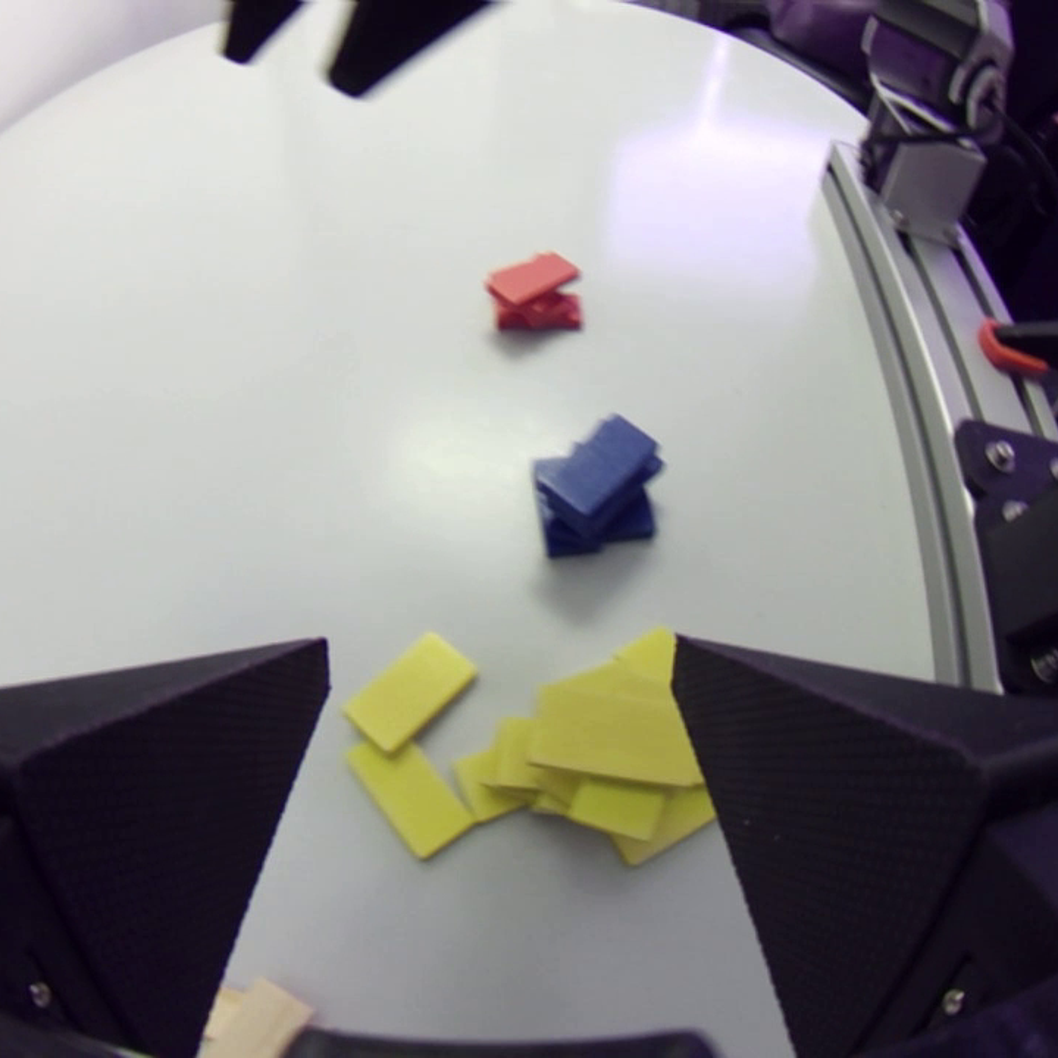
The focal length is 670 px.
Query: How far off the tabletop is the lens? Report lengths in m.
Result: 0.214
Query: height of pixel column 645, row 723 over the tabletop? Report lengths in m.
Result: 0.041
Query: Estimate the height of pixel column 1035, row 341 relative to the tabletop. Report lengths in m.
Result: 0.056
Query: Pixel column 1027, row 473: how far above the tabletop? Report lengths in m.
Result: 0.046
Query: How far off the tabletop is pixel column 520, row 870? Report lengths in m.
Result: 0.000
